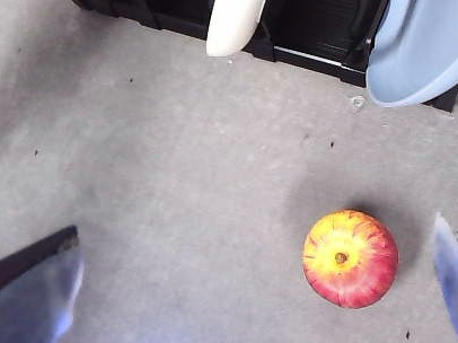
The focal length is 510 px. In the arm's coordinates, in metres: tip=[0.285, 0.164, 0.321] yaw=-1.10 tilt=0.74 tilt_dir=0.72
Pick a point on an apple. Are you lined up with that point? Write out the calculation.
Apple: pixel (350, 257)
Spot straight below the gripper: (341, 296)
Gap right in the picture ≈ 0.012 m
Gap up in the picture ≈ 0.023 m
Picture right, in the arm's axes = (cos(yaw), sin(yaw)) = (cos(-1.10), sin(-1.10)) = (0.454, -0.891)
Picture up, in the arm's axes = (-sin(yaw), cos(yaw)) = (0.891, 0.454)
Move = gap right × picture right + gap up × picture up = 0.012 × (0.454, -0.891) + 0.023 × (0.891, 0.454) = (0.026, 0.000) m
Target = tip + move = (0.285, 0.164) + (0.026, 0.000) = (0.311, 0.164) m
Length of the move = √(0.026² + 0.000²) = 0.026 m
Lined up (within 0.02 m)? 0.026 ≥ 0.02, so no
